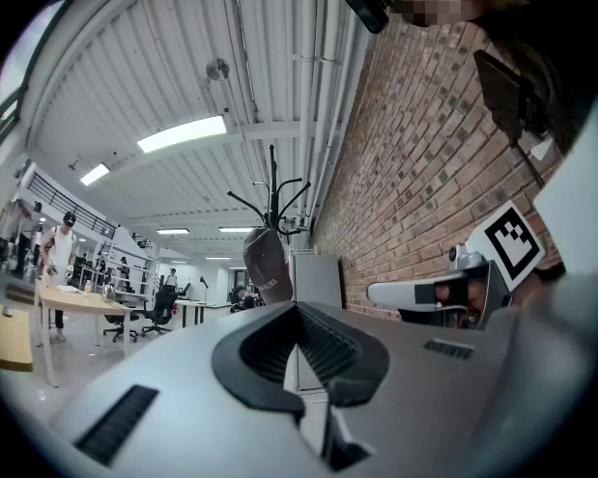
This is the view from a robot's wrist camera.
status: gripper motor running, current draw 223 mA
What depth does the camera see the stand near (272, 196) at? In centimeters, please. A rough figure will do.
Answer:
65
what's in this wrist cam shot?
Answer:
A fisheye view over a grey gripper into a bright open workspace with a brick wall, a coat rack, tables, office chairs and several people.
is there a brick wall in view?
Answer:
Yes, there's a brick wall on the right side.
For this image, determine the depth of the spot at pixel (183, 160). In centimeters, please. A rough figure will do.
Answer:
178
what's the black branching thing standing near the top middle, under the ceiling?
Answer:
It's a coat rack with a dark cap hanging on it.
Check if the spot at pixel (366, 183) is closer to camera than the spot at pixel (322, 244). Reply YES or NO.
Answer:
YES
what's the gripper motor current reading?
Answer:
223 mA
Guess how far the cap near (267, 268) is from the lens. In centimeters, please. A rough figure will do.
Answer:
44
